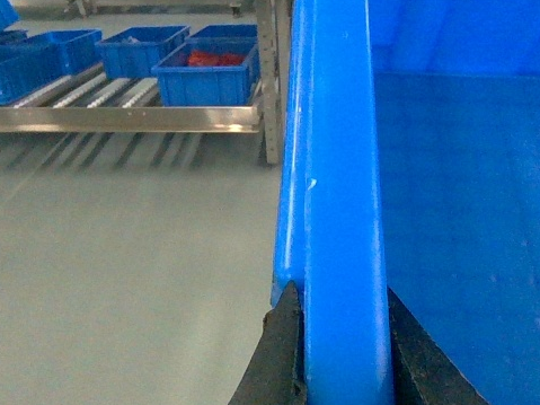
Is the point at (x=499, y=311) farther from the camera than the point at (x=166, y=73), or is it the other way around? point at (x=166, y=73)
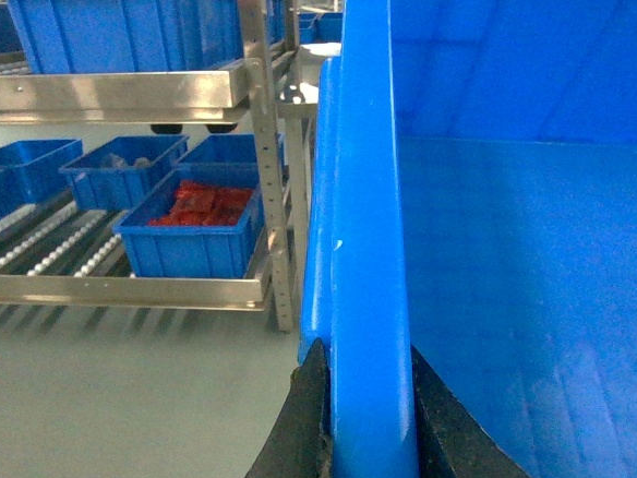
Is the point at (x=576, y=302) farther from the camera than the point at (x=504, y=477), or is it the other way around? point at (x=576, y=302)
